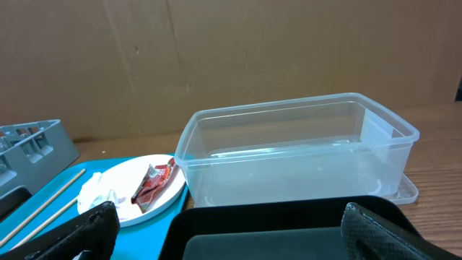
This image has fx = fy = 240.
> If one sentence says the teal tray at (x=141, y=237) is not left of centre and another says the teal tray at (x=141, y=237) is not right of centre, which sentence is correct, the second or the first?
the second
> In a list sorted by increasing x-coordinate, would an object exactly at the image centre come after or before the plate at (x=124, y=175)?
after
